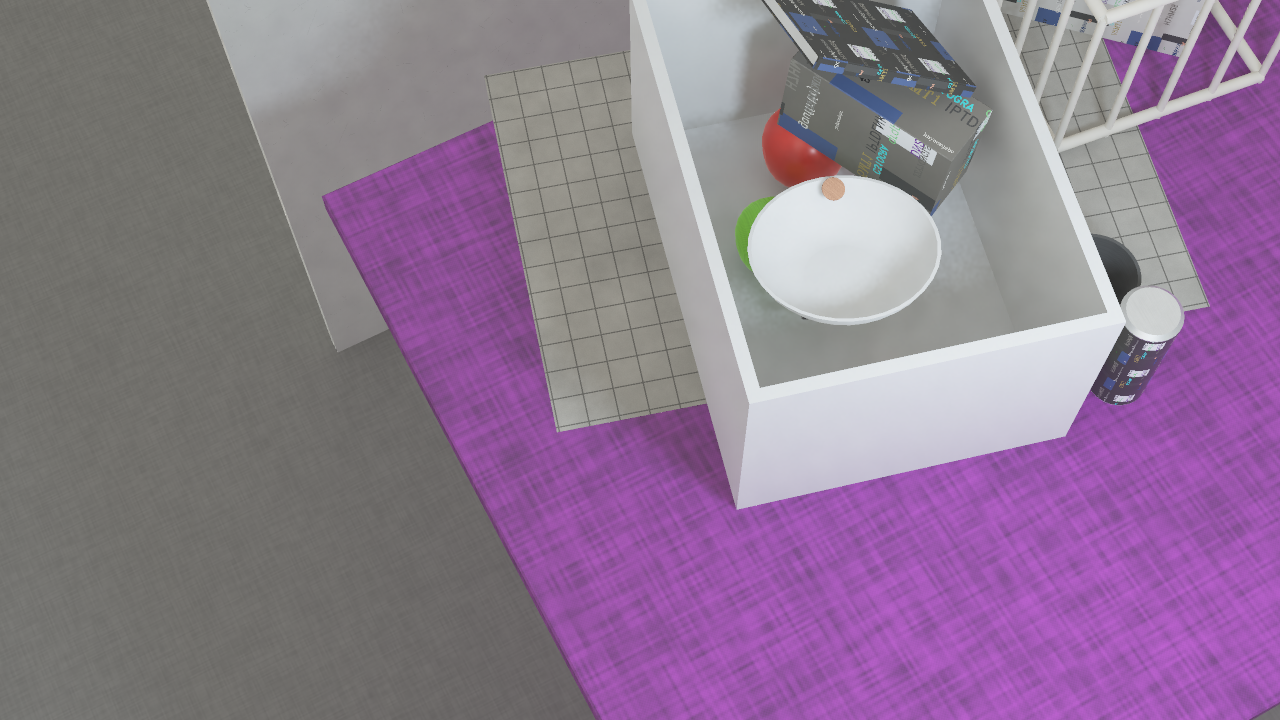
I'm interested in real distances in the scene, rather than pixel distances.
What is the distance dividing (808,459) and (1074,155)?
452 millimetres

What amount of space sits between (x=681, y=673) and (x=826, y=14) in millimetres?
561

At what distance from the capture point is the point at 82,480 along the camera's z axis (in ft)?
7.743

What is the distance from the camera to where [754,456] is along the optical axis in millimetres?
1406

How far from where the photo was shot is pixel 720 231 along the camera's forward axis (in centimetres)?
162.5

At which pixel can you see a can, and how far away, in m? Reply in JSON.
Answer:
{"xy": [1139, 344], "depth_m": 1.440}

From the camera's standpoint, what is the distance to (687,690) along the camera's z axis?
1437 millimetres

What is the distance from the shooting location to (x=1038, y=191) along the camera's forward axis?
56.58 inches

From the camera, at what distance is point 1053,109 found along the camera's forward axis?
5.534 ft

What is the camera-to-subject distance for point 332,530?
7.631 feet

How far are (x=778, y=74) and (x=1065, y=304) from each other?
370mm

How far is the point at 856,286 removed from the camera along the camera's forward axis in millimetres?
1456

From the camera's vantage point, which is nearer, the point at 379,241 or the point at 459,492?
the point at 379,241

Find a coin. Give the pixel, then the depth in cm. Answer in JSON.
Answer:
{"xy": [833, 188], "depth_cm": 147.9}

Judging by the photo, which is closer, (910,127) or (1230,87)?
(910,127)

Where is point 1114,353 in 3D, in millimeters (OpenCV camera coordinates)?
(403, -6, 1477)

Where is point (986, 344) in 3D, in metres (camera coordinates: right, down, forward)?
(0.265, -0.012, 1.330)

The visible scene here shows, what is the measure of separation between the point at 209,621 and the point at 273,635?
8.8 cm

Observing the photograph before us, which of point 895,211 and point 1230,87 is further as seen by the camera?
point 1230,87
